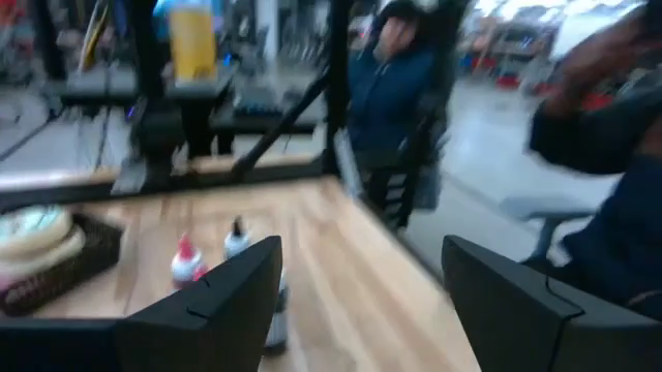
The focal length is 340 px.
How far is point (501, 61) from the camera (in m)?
5.091
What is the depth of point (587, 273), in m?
0.668
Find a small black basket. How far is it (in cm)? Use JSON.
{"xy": [39, 288], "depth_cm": 38.3}
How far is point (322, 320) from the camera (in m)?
0.399
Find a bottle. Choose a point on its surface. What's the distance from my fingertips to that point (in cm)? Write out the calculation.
Where the fingertips would meet: pixel (365, 247), depth ~ 11.0 cm
Bottle: pixel (187, 259), depth ~ 33.0 cm
Forward = object depth - fingertip depth = 33.0 - 11.0 = 22.0 cm
Right of the fingertips ~ -15.5 cm
Down from the fingertips ~ 5.1 cm
Total distance = sqrt(forward**2 + right**2 + down**2) = sqrt(22.0**2 + (-15.5)**2 + 5.1**2) = 27.4 cm
